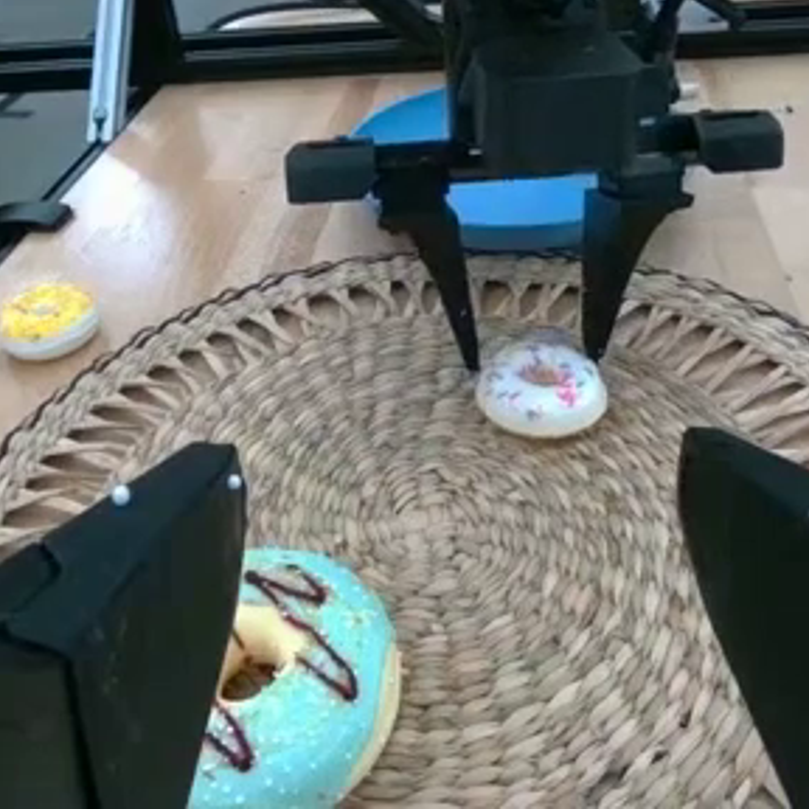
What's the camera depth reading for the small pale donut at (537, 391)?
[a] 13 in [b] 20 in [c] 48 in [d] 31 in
a
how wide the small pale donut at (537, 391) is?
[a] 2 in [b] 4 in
a
